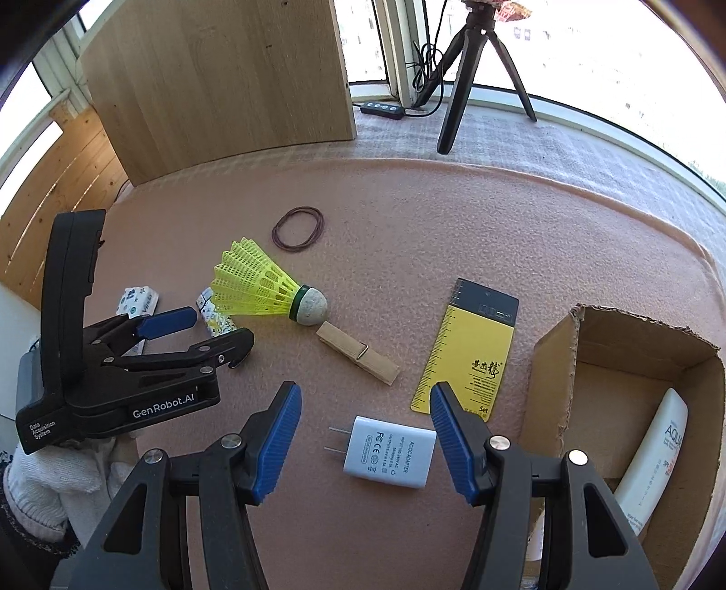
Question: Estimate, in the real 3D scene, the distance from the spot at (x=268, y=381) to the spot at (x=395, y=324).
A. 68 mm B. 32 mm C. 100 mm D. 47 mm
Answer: C

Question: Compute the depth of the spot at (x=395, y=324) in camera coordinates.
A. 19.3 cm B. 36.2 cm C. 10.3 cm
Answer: A

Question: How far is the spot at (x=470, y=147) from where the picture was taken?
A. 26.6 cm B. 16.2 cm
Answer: A

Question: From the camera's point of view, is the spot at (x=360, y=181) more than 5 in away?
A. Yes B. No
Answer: A

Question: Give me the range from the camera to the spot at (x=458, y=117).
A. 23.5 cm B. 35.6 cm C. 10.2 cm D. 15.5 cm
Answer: A

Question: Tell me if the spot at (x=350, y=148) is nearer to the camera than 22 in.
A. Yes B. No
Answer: A

